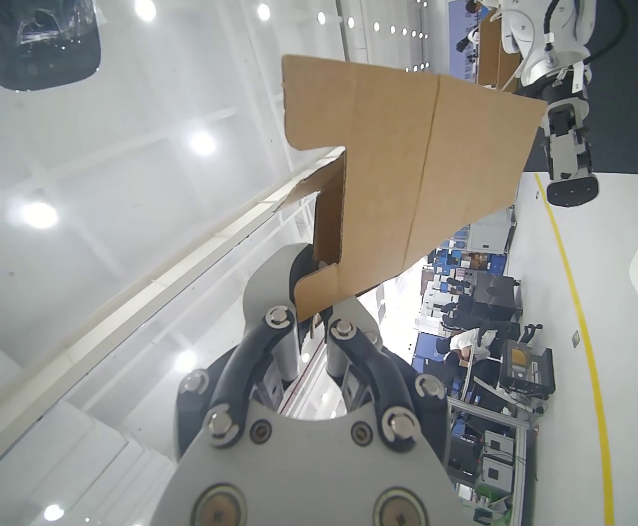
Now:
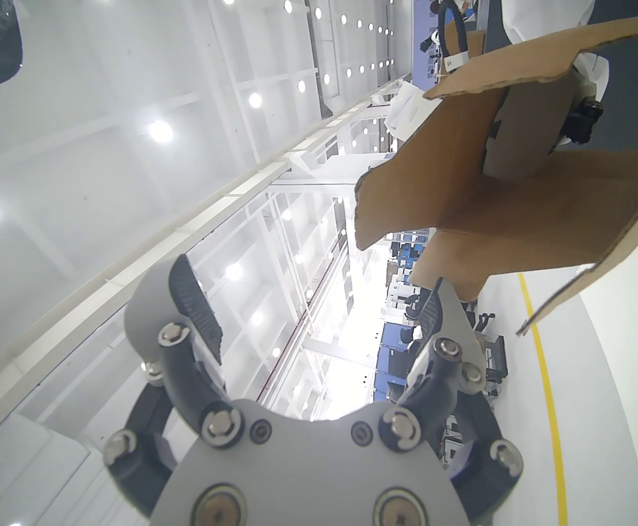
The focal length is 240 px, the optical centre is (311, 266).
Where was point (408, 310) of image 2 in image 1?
[445, 318]
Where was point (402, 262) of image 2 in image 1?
[439, 269]
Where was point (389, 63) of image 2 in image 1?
[423, 66]
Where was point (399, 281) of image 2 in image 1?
[436, 289]
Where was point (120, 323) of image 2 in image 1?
[162, 318]
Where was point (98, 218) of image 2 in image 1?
[146, 224]
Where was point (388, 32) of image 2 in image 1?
[422, 35]
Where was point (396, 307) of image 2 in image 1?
[431, 315]
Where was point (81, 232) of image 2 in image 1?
[131, 236]
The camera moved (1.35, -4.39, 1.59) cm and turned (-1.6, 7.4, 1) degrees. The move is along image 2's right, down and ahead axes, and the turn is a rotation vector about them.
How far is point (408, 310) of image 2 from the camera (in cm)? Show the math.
Same point in image 1: (445, 318)
Lens distortion: small
Without the rotation = (445, 318) rotated by (1.6, -7.4, -1) degrees = (407, 306)
Parallax in y = 306 - 310 = -4 px, too small to triangulate
Depth by eye ~ 377.8 cm
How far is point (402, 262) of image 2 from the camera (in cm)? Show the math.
Same point in image 1: (439, 269)
Lens distortion: small
Without the rotation = (439, 269) rotated by (1.6, -7.4, -1) degrees = (402, 260)
Parallax in y = 260 - 262 = -2 px, too small to triangulate
Depth by eye ~ 853.3 cm
